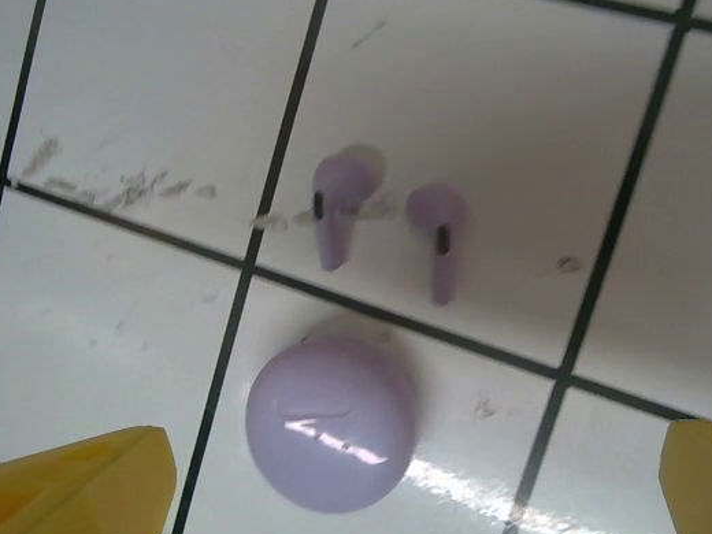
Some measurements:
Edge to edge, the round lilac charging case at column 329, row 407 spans 4.8 centimeters.
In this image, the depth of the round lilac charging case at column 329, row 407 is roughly 14.9 centimeters.
